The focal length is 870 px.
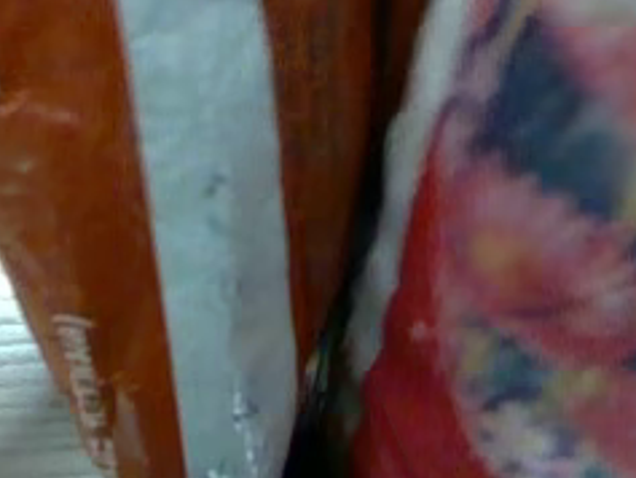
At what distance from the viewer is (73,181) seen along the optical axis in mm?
61

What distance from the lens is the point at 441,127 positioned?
8.6 centimetres

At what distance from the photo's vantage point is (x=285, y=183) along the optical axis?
6.9 centimetres

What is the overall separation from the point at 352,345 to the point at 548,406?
20mm

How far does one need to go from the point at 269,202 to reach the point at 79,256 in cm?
1.5

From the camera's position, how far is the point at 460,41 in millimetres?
84

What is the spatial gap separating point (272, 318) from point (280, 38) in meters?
0.022

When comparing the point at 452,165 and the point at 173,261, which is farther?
the point at 452,165

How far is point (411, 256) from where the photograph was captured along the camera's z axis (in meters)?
0.088

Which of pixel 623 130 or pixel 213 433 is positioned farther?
pixel 623 130

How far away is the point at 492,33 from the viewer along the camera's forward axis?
0.276ft

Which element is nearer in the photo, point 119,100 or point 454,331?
point 119,100

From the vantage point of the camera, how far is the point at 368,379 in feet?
0.286

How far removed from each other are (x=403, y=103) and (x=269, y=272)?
0.025m

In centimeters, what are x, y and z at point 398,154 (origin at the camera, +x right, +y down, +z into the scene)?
(0.8, -0.8, 8.6)

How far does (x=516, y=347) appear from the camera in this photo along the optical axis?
90 millimetres

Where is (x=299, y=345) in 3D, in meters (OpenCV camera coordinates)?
(-0.002, 0.009, 0.074)

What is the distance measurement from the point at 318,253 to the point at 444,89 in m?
0.022

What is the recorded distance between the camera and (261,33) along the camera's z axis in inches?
2.50

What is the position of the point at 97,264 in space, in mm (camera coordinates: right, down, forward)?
(-16, 2, 63)
